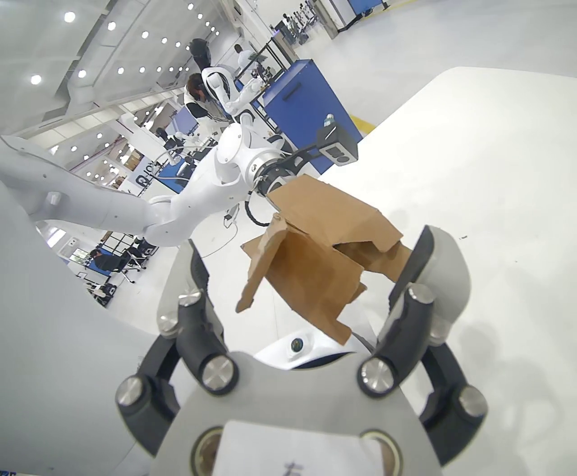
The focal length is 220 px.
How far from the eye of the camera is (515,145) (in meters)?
0.385

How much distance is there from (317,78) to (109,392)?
5.253 feet

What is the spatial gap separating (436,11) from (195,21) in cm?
569.4

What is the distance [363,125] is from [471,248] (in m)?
2.046

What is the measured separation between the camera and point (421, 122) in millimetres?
587

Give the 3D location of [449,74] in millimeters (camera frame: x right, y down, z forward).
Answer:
(445, -453, 628)

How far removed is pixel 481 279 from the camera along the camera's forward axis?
30.9cm

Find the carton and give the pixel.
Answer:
(324, 244)

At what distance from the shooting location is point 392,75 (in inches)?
91.47

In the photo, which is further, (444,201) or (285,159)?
(444,201)

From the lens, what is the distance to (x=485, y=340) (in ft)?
0.880

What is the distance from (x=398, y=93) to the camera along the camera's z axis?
80.57 inches

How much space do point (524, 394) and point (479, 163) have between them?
379 mm

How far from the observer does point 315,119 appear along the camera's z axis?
142.4cm

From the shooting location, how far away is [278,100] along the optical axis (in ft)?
4.370

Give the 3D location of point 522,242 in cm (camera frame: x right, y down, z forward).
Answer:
(32.0, 2.6, 30.2)

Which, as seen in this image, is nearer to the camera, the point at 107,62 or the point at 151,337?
the point at 151,337

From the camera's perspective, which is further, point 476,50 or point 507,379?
point 476,50
